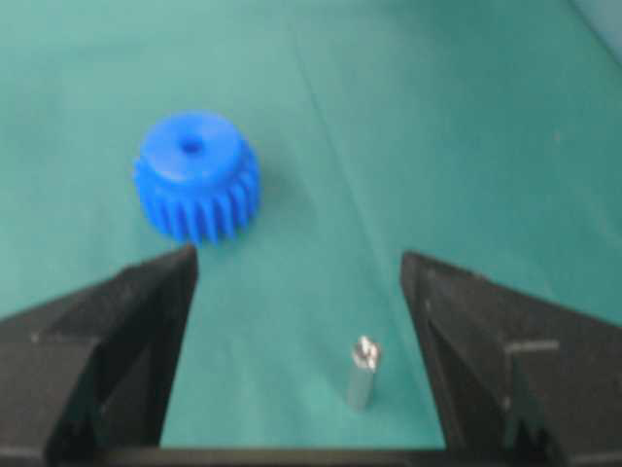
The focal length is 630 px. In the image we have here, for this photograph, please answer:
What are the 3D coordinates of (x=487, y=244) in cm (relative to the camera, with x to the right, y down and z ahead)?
(9.6, 0.1, 33.7)

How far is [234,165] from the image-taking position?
316 millimetres

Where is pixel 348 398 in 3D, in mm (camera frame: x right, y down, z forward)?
(18, 68, 278)

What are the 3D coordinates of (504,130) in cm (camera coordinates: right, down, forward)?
(12.3, -6.9, 39.2)

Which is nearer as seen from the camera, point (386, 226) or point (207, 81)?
point (386, 226)

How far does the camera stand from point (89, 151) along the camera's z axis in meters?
0.38

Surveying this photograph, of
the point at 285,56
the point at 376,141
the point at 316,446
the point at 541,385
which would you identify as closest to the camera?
the point at 541,385

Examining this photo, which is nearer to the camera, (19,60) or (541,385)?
(541,385)

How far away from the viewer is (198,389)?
286 millimetres

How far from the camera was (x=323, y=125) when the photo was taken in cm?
39.3

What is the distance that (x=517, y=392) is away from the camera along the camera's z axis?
0.320 feet

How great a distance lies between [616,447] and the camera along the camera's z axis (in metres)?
0.08

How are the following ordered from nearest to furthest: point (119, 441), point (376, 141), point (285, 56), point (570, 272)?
1. point (119, 441)
2. point (570, 272)
3. point (376, 141)
4. point (285, 56)

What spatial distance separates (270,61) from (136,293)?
341 millimetres

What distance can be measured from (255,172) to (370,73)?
0.454ft

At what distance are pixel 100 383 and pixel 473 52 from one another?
0.40 m

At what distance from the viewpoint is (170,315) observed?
0.435 ft

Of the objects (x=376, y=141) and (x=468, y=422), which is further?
(x=376, y=141)

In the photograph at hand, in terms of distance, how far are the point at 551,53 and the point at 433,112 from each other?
109 millimetres

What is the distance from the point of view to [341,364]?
0.29 m

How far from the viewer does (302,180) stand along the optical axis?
36.4 centimetres

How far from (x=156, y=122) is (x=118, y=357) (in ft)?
1.02

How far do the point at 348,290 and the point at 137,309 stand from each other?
8.42 inches
